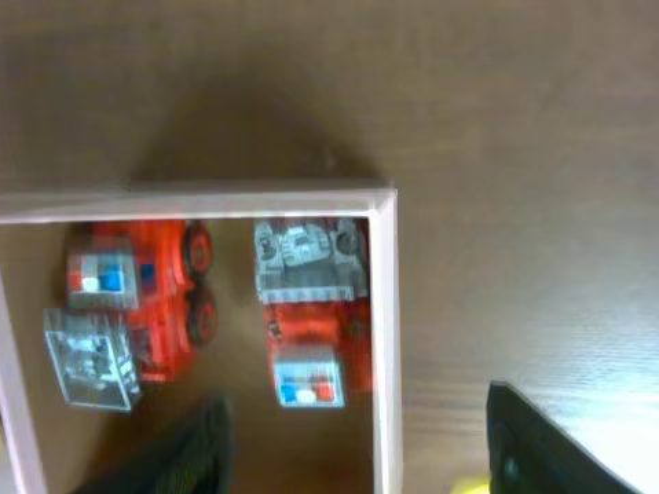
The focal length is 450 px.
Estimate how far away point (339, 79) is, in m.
0.257
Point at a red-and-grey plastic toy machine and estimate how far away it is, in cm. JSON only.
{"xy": [132, 328], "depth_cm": 23.2}
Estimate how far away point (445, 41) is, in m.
0.244
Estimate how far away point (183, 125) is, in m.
0.279
